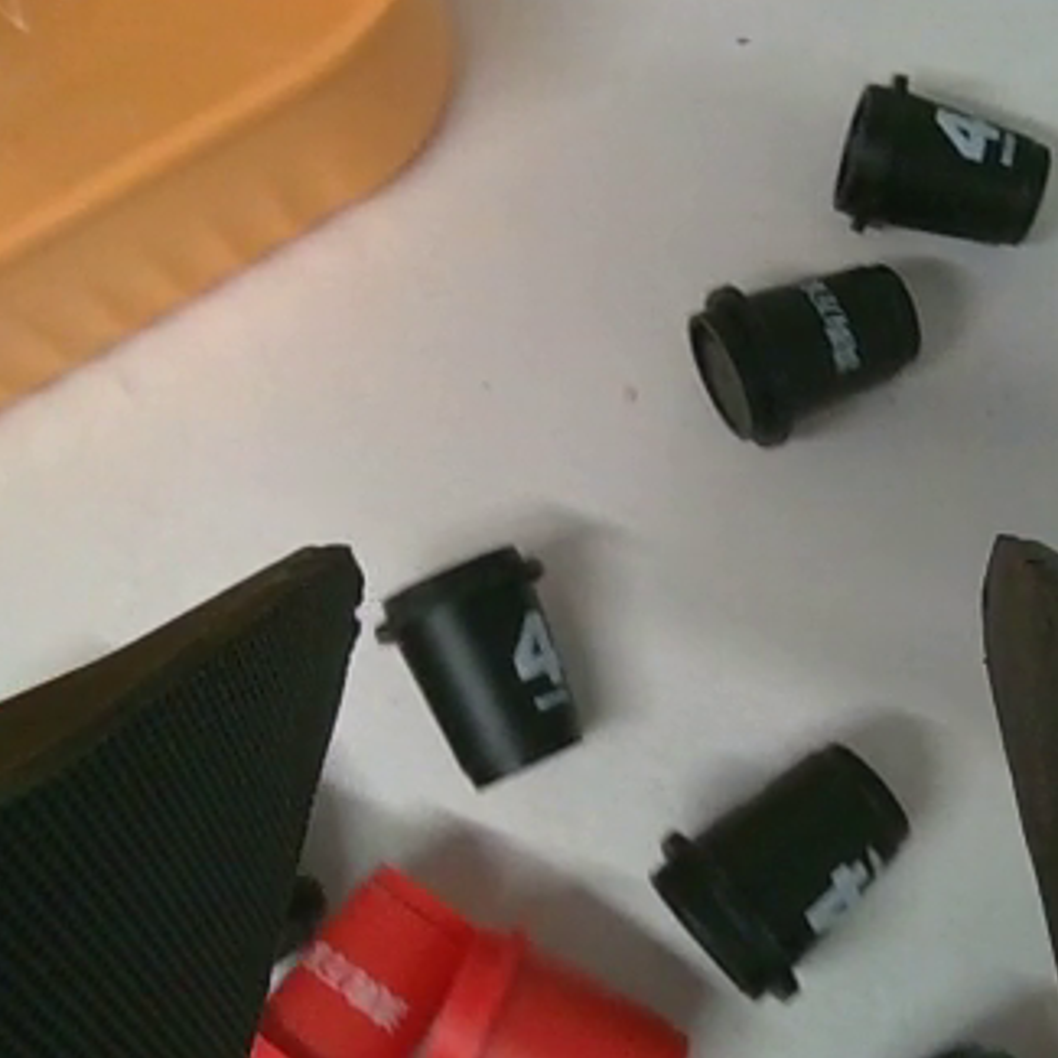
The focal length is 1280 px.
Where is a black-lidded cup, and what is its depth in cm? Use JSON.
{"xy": [470, 629], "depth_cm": 24.8}
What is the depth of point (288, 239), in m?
0.318
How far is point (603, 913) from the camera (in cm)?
25.5
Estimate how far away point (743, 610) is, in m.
0.274
